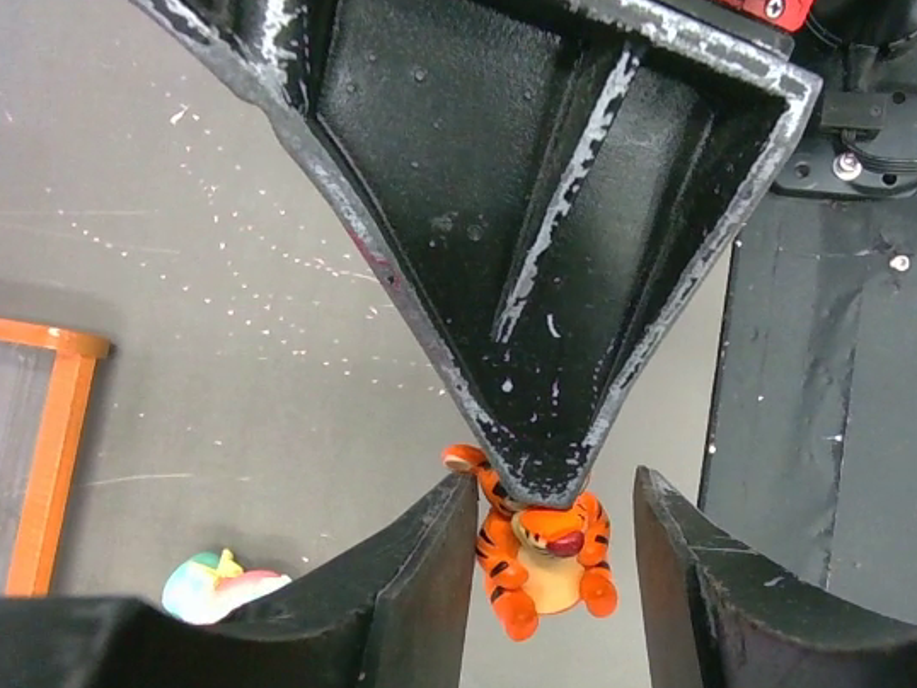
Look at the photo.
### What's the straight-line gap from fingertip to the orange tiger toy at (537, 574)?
About 0.020 m.

